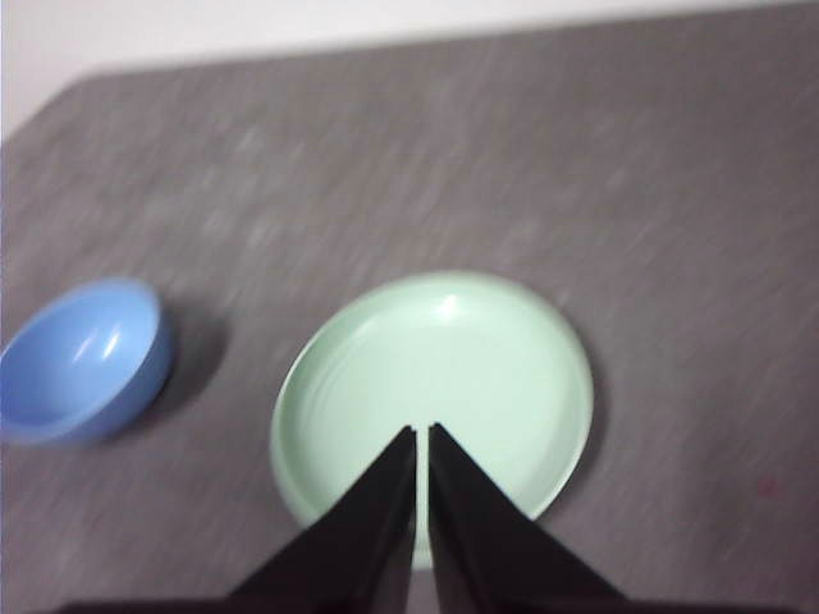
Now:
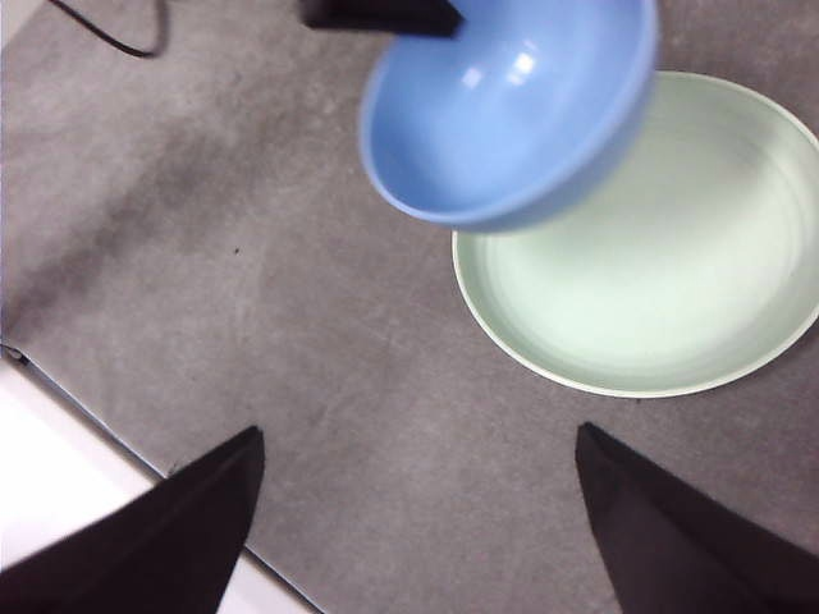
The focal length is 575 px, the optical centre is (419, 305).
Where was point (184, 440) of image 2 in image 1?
out of view
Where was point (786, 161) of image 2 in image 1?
[537, 326]
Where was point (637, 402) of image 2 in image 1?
hidden
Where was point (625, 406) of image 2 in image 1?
hidden
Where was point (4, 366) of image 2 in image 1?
out of view
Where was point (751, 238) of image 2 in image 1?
[525, 393]
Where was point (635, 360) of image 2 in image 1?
hidden
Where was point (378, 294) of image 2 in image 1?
[207, 515]
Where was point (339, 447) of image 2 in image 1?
out of view
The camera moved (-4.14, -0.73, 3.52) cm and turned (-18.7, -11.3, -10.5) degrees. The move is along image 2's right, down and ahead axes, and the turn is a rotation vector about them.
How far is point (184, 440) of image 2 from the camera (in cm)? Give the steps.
Same point in image 1: out of view, so can't triangulate
Depth ≈ 38.0 cm
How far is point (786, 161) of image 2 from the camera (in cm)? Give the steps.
Same point in image 1: (537, 326)
Lens distortion: small
Without the rotation = (537, 326) rotated by (18.7, 11.3, 10.5) degrees = (681, 164)
Disparity in x = 681 − 786 = -105 px
Pixels from centre = 681 − 419 = 262 px
Depth = (focal length × move right − pixels from centre × move ahead) ÷ disparity = (575 × (-4.14) − 262 × 3.52) ÷ (-105) = (-2380.5 − 922.24) ÷ (-105) = -3302.74 ÷ (-105) = 31.5 cm
